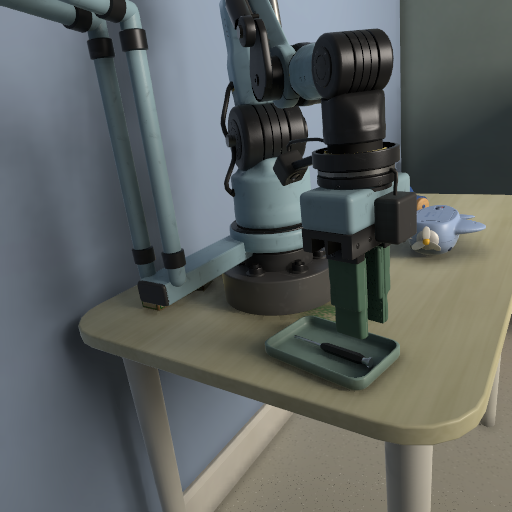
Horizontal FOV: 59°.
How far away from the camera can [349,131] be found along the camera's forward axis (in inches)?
13.38

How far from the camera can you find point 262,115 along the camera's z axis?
0.522 metres

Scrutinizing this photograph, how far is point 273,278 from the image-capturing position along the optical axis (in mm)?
550

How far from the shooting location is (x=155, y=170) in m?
0.419

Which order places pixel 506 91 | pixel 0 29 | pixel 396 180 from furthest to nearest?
pixel 506 91
pixel 0 29
pixel 396 180

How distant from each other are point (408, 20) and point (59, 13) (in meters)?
1.628

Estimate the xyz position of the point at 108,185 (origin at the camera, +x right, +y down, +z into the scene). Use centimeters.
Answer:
(-22.0, -10.5, 67.2)

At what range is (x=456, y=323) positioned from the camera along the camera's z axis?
1.608 ft

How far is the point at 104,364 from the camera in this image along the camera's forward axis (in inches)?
27.39

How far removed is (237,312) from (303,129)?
0.240m

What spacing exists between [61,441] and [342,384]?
0.455 m

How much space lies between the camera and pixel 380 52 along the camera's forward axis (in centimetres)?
32.6

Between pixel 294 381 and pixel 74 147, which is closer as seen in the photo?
pixel 294 381

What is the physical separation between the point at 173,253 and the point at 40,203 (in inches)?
9.97

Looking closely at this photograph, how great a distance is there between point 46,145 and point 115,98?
8.50 inches

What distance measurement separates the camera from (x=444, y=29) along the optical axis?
160.8cm

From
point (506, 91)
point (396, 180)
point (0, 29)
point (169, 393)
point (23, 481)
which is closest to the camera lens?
point (396, 180)

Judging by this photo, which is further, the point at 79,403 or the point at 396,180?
the point at 79,403

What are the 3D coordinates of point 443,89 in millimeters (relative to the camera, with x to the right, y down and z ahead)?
(696, -618, 1674)

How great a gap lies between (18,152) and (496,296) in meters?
0.607

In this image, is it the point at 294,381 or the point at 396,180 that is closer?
the point at 396,180

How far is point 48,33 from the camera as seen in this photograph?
57.5 centimetres

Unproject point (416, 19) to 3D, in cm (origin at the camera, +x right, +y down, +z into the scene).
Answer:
(58.6, -86.3, 164.6)
